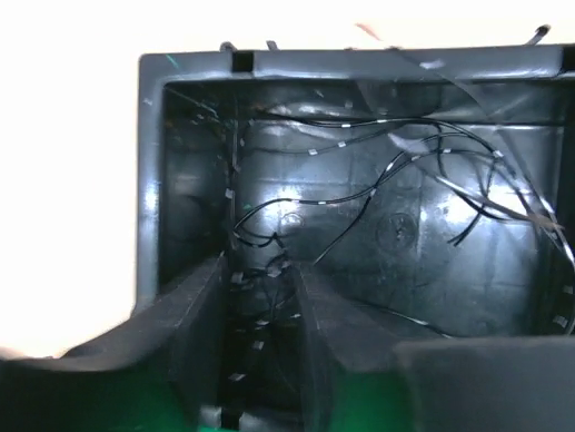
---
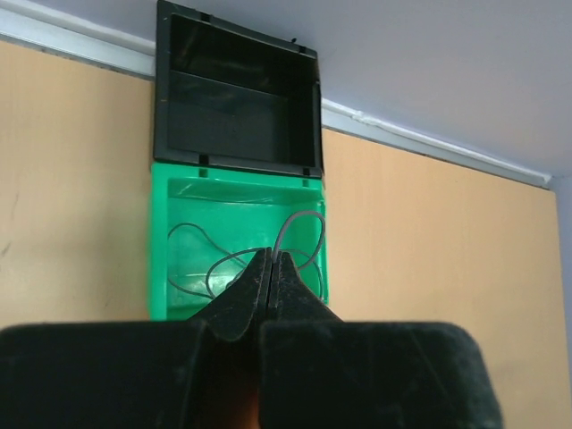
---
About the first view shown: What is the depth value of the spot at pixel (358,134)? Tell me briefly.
I'd say 20.0 cm.
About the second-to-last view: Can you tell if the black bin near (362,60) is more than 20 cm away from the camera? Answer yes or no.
No
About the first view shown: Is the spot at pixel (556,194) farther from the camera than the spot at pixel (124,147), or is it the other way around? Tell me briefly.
My answer is the spot at pixel (124,147).
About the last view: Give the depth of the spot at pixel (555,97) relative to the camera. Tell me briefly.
That's 40.3 cm.
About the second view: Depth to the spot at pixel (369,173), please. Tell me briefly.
It's about 44.6 cm away.
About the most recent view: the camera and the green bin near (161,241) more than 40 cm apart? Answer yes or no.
No
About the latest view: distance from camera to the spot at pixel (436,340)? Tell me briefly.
It's roughly 3.3 cm from the lens.
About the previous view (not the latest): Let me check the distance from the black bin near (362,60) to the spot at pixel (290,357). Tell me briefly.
Around 13.8 cm.
